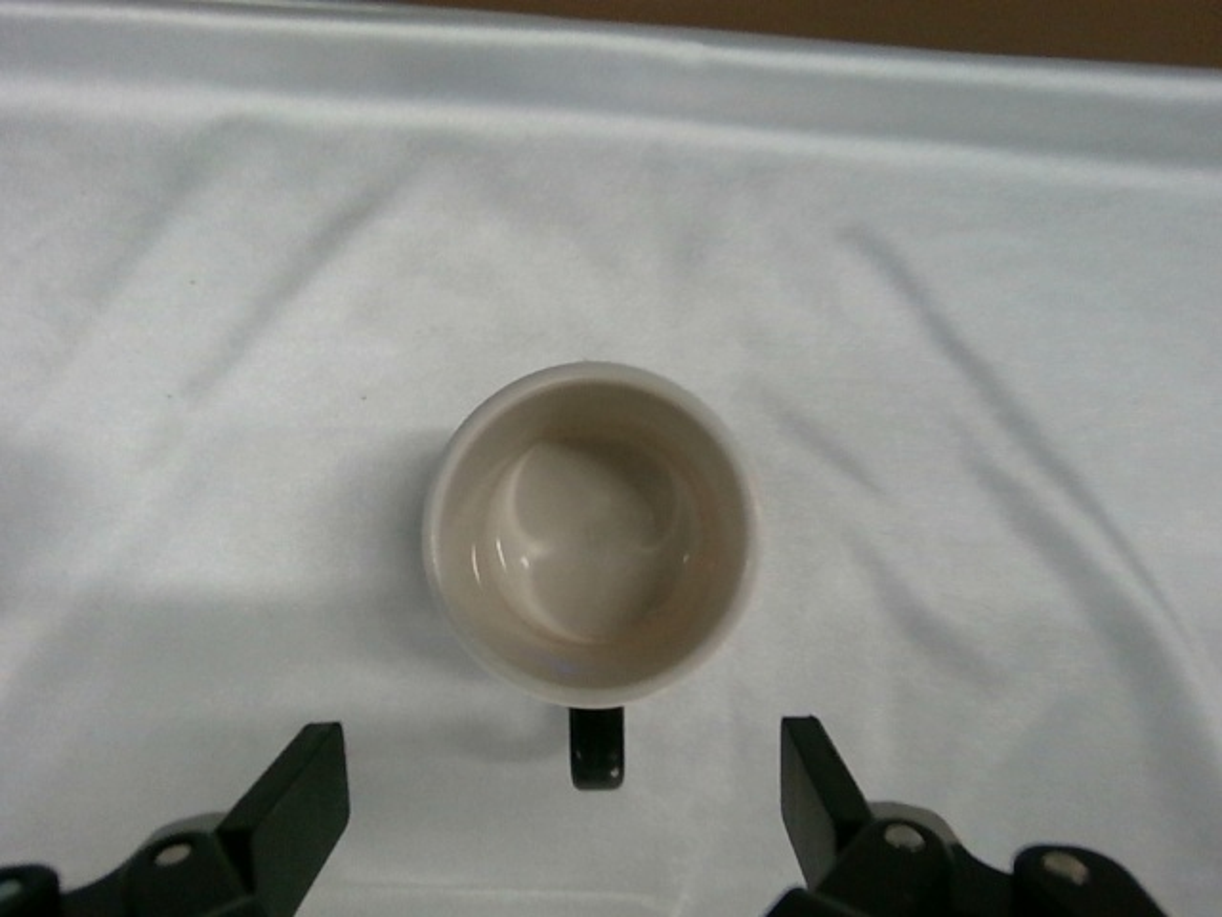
Operator: Please check if the cup near [592, 535]'s width goes beyond 62 mm.
Robot: yes
Operator: Report the point-to-point distance between the cloth near [298, 228] and the cup near [592, 535]. I need it in mm. Tell me briefly.
Robot: Around 168 mm, point to point.
Operator: What's the distance from my viewpoint to the cloth near [298, 228] in mm? Tell me briefly.
Robot: Maybe 291 mm.
